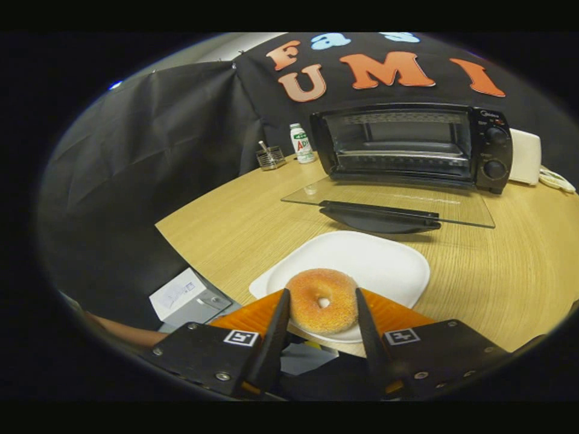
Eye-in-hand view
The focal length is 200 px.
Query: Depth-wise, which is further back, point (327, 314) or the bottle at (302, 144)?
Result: the bottle at (302, 144)
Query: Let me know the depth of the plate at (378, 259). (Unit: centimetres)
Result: 19.0 centimeters
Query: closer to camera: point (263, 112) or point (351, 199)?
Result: point (351, 199)
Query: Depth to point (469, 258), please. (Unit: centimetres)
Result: 13.9 centimeters
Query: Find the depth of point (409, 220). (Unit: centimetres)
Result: 18.7 centimeters
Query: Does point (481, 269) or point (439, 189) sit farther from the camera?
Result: point (439, 189)
